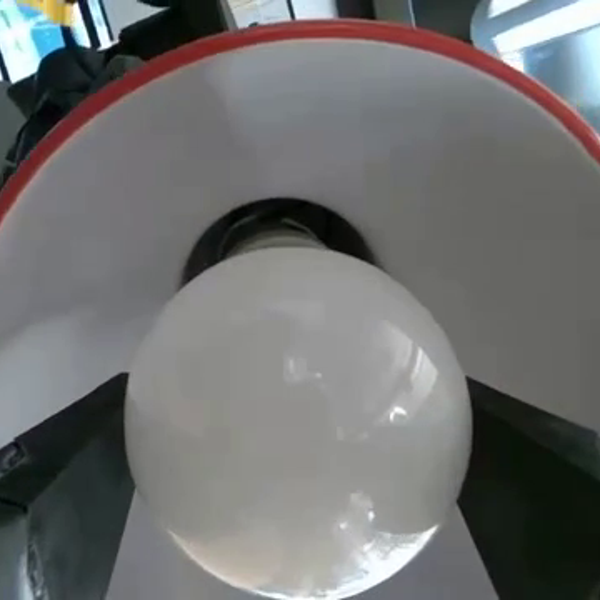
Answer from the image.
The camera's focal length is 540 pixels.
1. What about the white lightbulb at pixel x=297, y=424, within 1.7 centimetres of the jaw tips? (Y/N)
N.
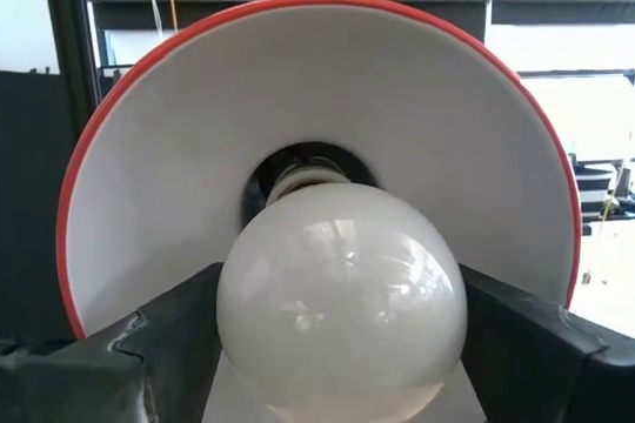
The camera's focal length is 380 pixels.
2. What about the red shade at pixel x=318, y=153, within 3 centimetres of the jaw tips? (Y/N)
N.
